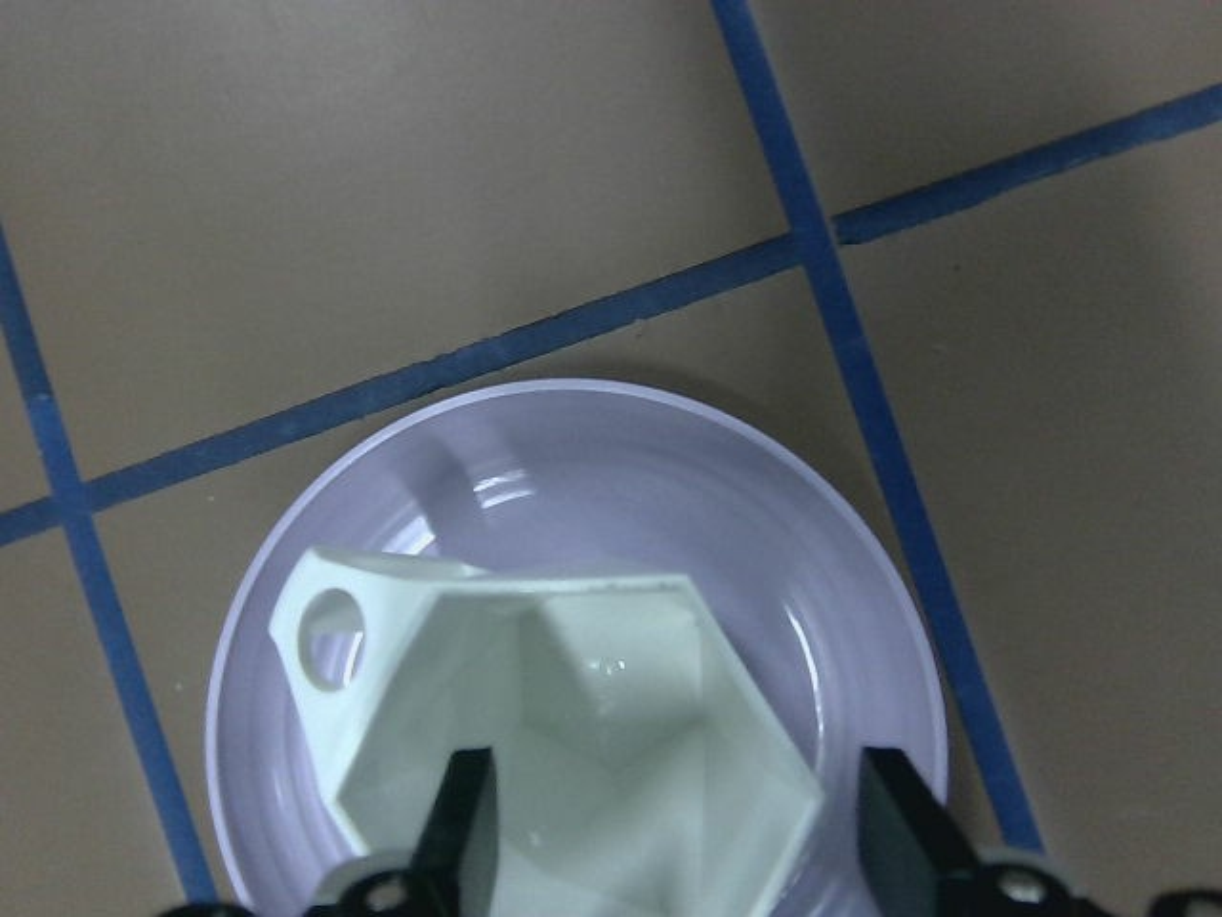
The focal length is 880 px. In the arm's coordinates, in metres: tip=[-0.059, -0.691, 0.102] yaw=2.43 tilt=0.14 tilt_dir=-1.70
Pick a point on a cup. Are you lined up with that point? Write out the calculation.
Cup: at (571, 747)
Spot straight below the gripper: (684, 683)
Error right in the picture ≈ -0.030 m
Error up in the picture ≈ -0.016 m
Picture right, in the arm's axes = (cos(yaw), sin(yaw)) = (cos(2.43), sin(2.43)) = (-0.757, 0.653)
Picture up, in the arm's axes = (-sin(yaw), cos(yaw)) = (-0.653, -0.757)
Move = error right * picture right + error up * picture up = -0.030 * (-0.757, 0.653) + (-0.016) * (-0.653, -0.757) = (0.033, -0.007) m
Target = tip + move = (-0.059, -0.691) + (0.033, -0.007) = (-0.026, -0.698) m
Distance to move = sqrt(0.033^2 + (-0.007)^2) = 0.034 m
Lined up (within 0.02 m)? 0.034 >= 0.02, so no
